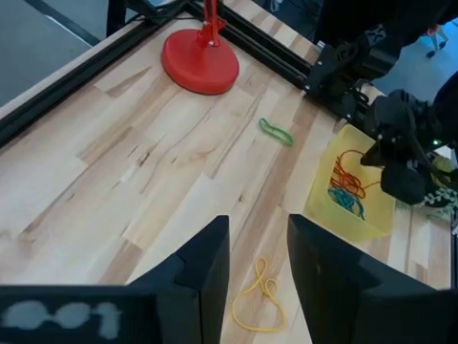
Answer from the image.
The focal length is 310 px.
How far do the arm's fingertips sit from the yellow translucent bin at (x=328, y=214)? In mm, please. 418
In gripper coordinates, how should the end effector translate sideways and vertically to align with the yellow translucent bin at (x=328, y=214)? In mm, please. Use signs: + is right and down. [142, 175]
